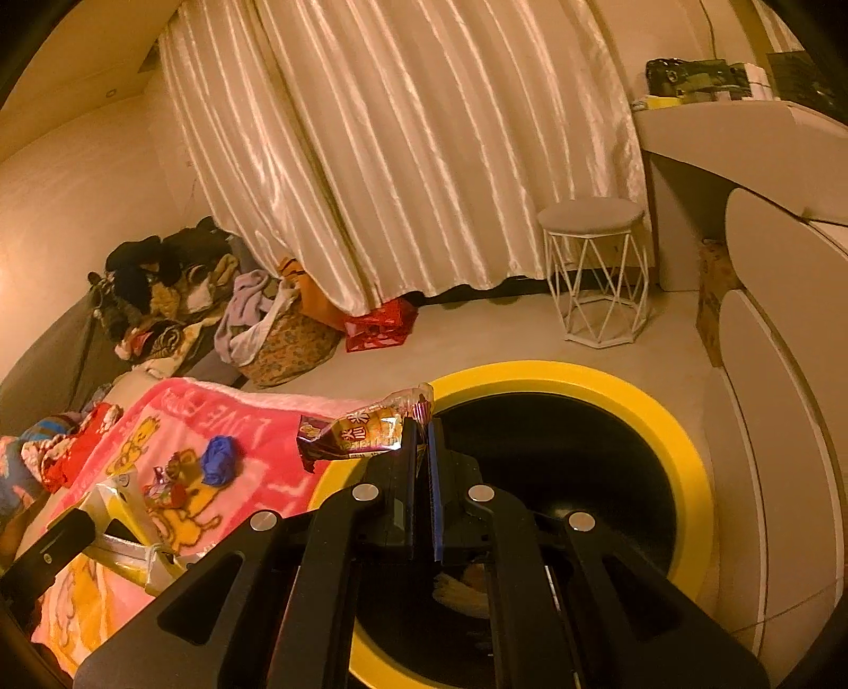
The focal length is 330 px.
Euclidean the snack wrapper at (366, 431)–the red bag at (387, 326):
1.38 m
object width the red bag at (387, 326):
0.19 m
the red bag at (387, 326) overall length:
0.34 m
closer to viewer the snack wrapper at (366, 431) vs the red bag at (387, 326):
the snack wrapper
